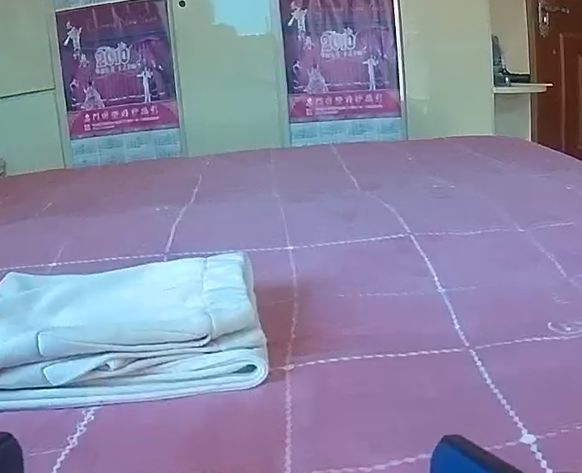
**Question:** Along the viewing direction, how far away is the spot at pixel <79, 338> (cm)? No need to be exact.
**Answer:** ~47 cm

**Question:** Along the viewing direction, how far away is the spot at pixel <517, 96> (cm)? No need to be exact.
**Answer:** ~250 cm

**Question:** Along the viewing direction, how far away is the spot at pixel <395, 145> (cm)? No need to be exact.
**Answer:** ~148 cm

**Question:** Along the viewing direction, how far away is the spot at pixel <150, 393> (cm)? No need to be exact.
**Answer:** ~45 cm

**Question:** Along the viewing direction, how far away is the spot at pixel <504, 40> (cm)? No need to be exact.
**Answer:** ~248 cm

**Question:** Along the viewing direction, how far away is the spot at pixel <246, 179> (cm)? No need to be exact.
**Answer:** ~122 cm

